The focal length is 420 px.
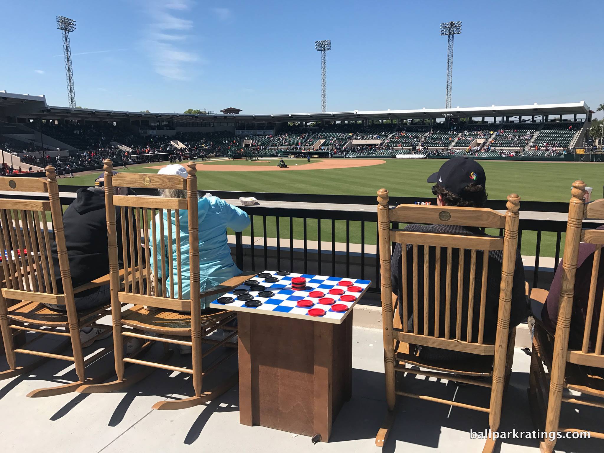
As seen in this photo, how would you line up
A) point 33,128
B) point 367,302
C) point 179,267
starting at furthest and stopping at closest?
point 33,128 → point 367,302 → point 179,267

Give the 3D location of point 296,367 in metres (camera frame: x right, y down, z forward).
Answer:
(-0.03, 0.86, 2.55)

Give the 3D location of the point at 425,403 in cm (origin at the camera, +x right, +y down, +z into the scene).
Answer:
(86, 123, 291)

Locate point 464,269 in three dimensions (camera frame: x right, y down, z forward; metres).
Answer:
(0.91, 0.24, 2.34)

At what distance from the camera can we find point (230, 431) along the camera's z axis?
8.66 ft

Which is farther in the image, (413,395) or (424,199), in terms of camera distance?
(424,199)

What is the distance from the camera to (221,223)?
3111 mm

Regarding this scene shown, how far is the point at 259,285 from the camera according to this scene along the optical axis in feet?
9.81

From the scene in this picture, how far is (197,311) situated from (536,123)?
220 feet

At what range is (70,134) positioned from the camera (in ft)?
180

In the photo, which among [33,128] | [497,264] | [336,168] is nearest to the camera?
[497,264]

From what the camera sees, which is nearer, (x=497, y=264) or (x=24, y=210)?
(x=497, y=264)

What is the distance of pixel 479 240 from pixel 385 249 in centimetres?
50

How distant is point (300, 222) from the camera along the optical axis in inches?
377

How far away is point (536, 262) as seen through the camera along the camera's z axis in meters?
3.72

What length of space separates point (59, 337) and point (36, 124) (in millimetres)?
60254

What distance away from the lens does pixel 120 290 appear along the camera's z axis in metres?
3.20

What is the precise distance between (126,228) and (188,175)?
1.78 metres

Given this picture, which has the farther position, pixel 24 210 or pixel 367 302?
pixel 367 302

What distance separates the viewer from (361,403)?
2918mm

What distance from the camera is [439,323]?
239 centimetres

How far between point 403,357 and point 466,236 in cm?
88

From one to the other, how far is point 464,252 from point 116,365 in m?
2.54
